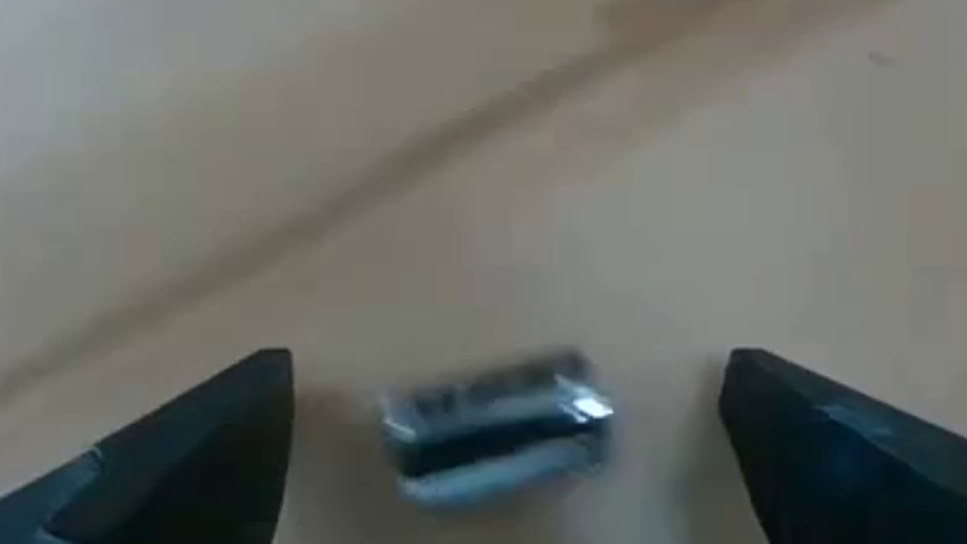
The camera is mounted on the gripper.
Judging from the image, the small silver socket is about 29 mm long.
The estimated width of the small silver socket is 16 mm.
